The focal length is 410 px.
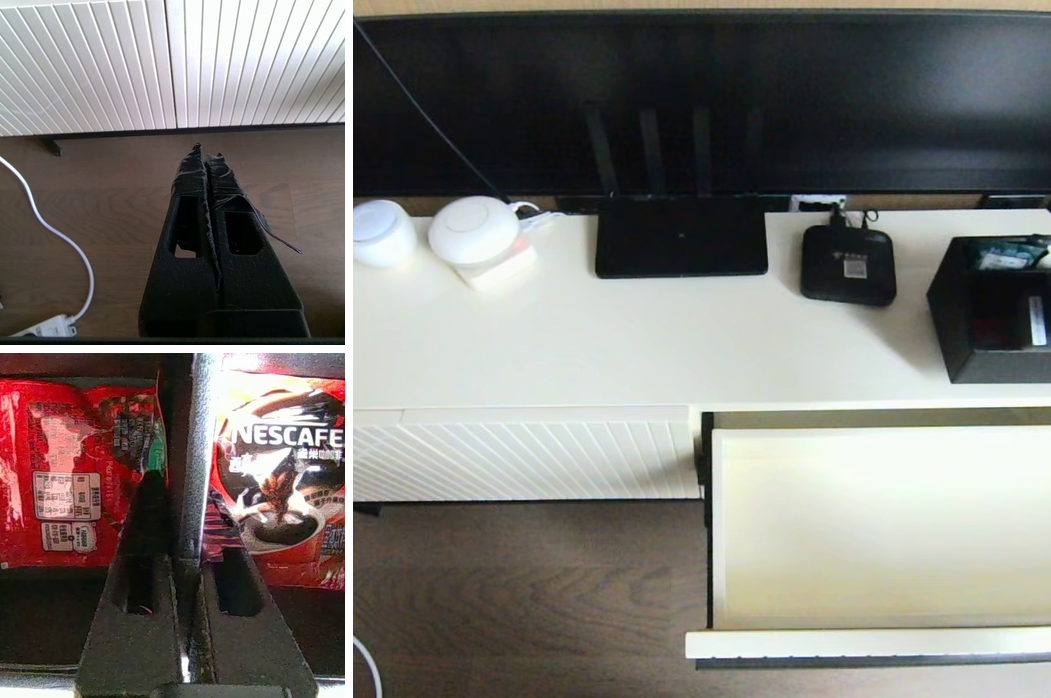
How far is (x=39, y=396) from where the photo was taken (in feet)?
0.531

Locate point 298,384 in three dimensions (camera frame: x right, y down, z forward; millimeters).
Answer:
(50, -57, 165)

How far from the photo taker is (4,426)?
16.4 centimetres

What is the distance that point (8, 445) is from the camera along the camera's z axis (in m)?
0.165

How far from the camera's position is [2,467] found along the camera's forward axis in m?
0.167

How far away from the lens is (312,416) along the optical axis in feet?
0.558

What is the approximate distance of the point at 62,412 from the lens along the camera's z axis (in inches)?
6.49

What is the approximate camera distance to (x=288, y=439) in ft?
0.561

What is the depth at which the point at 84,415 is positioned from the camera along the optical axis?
16.7 cm

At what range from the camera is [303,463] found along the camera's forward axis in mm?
175
